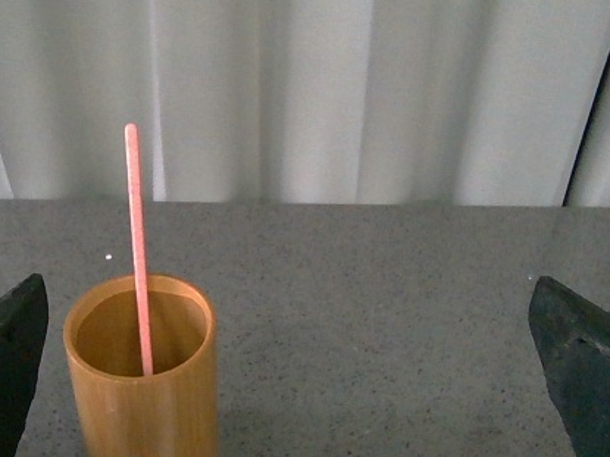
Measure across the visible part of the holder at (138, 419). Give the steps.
Real span ≈ 7.5 cm
Edge pixels: (73, 392), (216, 389)
Span in the image = √((216 - 73)² + (392 - 389)²) = 143 px
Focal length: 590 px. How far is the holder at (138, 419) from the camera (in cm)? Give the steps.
Depth = focal length · real span / span in the image = 590 · 7.5 / 143 = 30.9 cm
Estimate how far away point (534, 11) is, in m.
0.535
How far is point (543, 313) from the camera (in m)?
0.096
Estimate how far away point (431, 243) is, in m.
0.581
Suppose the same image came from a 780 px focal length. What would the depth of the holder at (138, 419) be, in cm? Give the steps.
Depth = focal length · real span / span in the image = 780 · 7.5 / 143 = 40.9 cm
